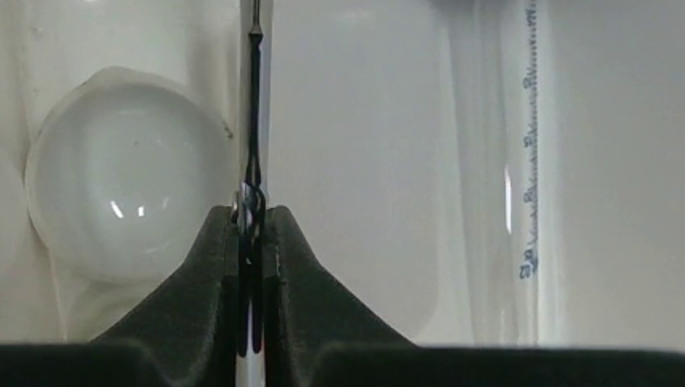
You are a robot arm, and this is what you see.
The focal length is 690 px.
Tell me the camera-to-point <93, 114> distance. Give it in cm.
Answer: 22.0
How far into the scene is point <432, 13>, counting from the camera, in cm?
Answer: 25.4
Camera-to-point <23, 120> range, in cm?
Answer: 21.3
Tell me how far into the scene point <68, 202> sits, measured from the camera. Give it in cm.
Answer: 22.0
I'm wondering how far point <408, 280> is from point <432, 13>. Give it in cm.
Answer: 9.9
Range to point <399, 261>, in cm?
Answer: 26.1
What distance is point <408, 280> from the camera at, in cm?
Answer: 26.4
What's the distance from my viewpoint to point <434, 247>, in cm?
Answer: 26.9
